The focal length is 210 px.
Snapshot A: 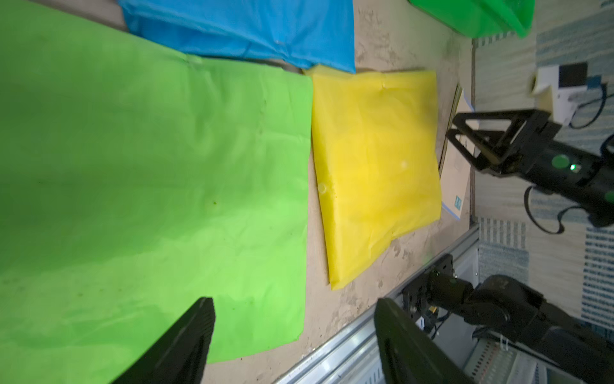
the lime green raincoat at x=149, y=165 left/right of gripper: left
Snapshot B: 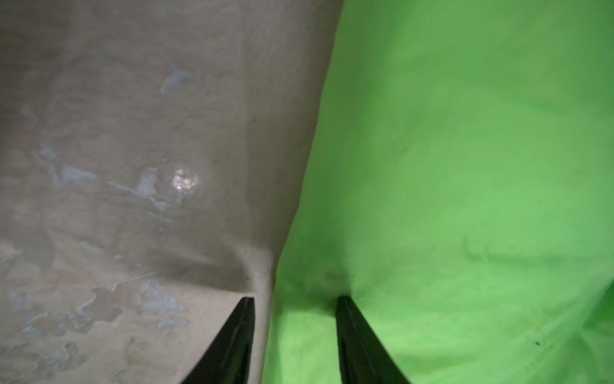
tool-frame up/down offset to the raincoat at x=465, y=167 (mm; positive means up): 59
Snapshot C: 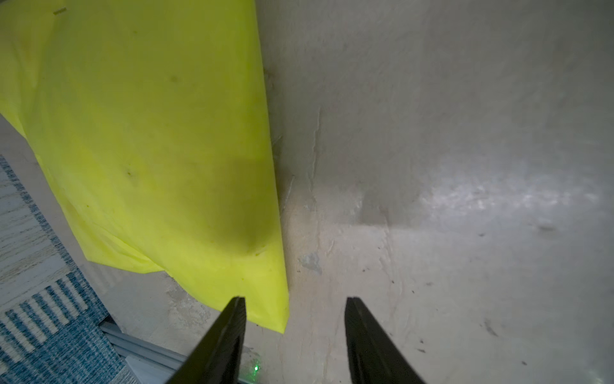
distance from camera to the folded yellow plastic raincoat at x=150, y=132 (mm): 102
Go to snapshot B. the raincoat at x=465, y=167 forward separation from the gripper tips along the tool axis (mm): 10
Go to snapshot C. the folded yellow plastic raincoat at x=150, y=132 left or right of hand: left
